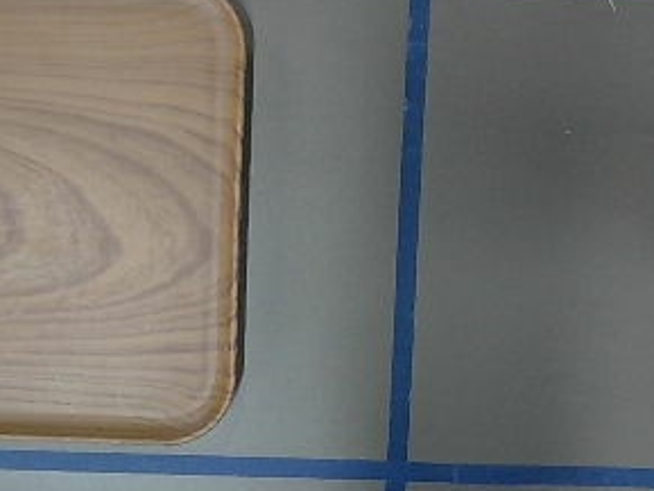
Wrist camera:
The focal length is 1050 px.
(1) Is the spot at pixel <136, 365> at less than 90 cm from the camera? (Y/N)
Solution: Y
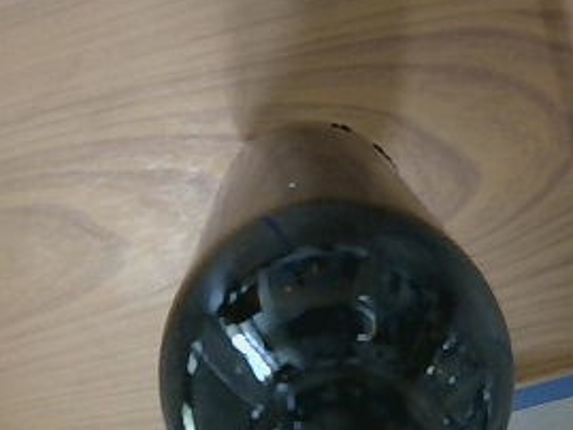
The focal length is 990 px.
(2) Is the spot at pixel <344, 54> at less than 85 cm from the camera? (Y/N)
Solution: Y
